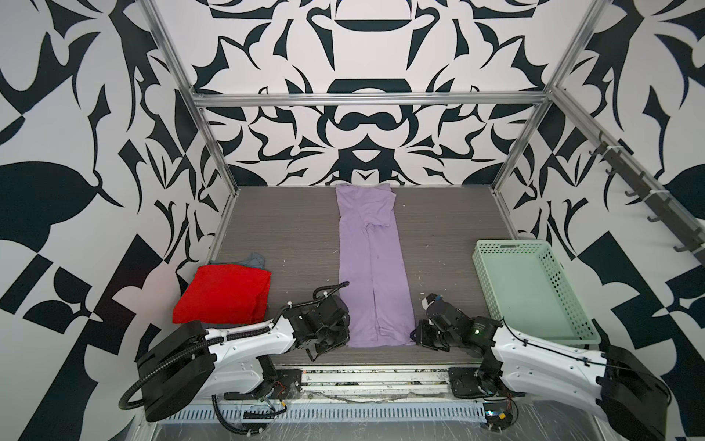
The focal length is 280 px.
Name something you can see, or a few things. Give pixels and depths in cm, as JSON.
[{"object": "aluminium frame crossbar", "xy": [529, 97], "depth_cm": 98.2}]
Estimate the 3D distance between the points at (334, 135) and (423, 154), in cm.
37.7
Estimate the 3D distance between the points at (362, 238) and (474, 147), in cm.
58.7
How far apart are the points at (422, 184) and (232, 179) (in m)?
0.853
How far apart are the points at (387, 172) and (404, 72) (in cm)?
42.4
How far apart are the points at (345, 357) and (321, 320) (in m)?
0.229
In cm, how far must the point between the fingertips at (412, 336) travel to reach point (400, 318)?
6.2
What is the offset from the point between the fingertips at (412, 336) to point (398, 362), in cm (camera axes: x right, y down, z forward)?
-4.8, 5.7, -4.0
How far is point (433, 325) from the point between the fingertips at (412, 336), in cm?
10.6
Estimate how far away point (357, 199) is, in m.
1.165
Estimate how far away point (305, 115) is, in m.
1.019
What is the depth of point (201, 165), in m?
1.041
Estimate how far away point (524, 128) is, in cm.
104.5
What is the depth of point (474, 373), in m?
0.770
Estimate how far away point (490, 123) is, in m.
1.049
